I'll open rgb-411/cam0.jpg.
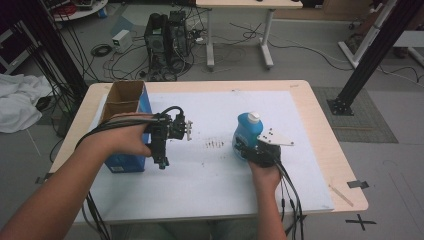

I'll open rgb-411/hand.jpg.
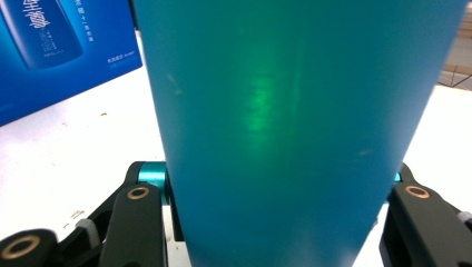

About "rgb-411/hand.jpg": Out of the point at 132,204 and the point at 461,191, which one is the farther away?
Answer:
point at 461,191
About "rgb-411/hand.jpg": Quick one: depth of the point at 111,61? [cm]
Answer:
36.6
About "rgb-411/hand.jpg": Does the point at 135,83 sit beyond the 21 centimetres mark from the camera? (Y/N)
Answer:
Y
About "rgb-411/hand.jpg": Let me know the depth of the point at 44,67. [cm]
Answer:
29.5
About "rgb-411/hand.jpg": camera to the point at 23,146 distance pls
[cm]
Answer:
24.8
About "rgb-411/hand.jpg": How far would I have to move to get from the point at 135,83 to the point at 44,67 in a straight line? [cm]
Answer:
10.8
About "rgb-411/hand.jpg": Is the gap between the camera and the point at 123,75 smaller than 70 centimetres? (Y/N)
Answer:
Y
